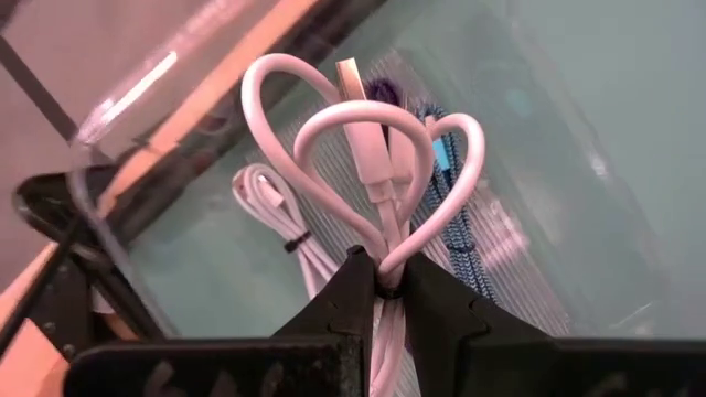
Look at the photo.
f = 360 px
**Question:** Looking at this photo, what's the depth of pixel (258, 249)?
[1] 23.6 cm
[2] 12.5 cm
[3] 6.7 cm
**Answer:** [1] 23.6 cm

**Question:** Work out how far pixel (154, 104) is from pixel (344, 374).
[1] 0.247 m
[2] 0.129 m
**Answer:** [1] 0.247 m

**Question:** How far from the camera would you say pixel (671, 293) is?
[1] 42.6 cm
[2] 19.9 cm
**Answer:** [2] 19.9 cm

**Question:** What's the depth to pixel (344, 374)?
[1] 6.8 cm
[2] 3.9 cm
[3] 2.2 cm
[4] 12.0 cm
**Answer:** [2] 3.9 cm

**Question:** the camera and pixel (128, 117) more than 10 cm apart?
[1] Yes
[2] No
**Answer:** [1] Yes

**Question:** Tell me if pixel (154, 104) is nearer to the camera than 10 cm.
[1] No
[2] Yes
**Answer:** [1] No

